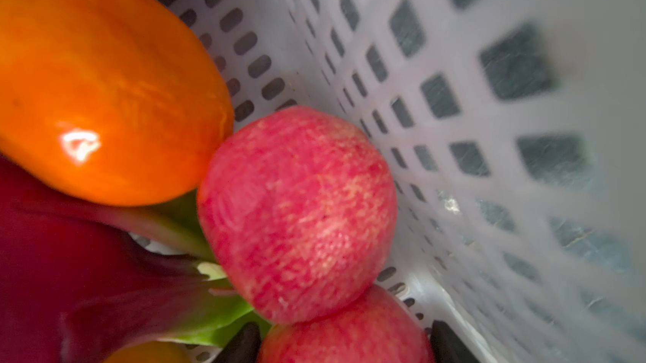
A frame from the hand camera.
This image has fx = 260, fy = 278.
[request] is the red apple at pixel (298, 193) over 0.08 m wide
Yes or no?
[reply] no
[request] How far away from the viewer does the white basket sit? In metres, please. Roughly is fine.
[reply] 0.04
